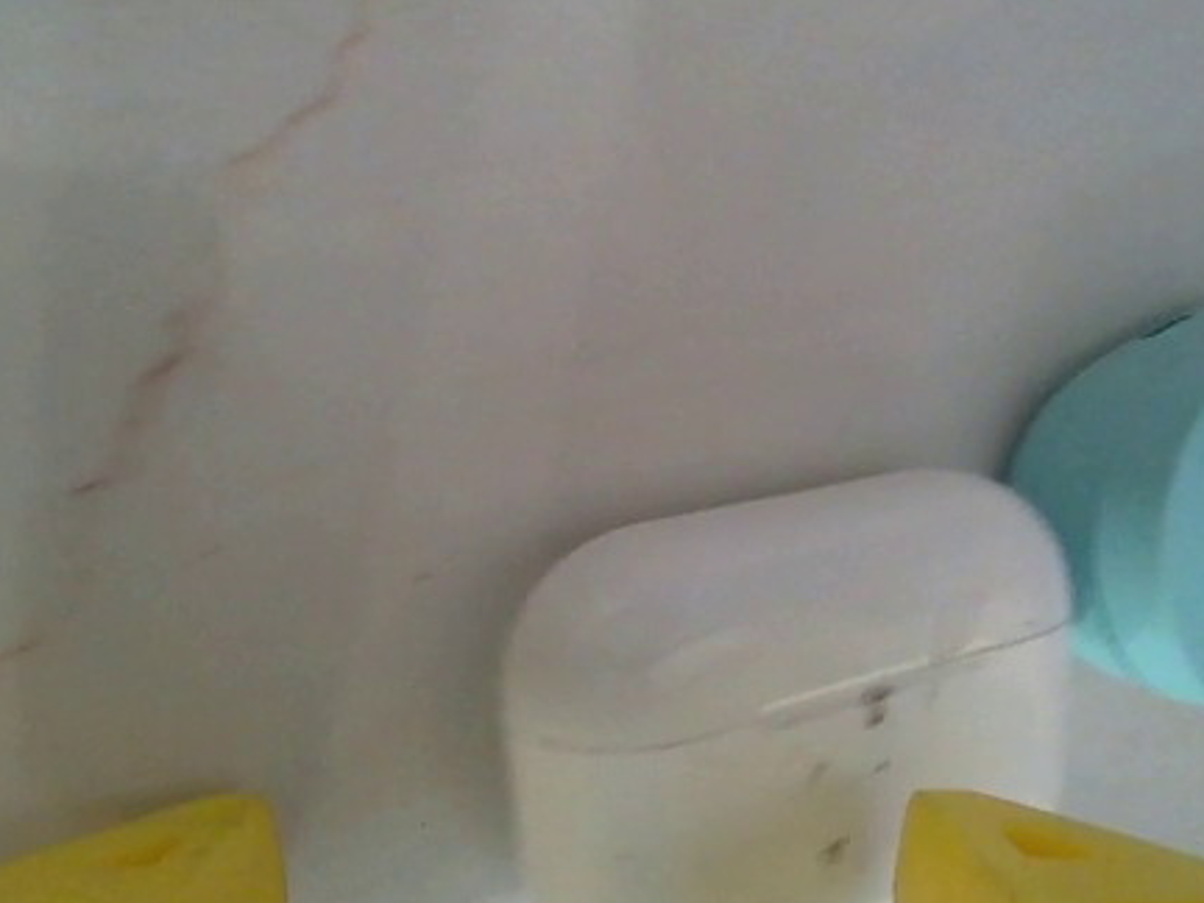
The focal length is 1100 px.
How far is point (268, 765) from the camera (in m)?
0.092
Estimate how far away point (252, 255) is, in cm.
8.7
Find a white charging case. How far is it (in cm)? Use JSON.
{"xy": [734, 681], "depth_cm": 8.7}
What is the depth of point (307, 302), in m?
0.089
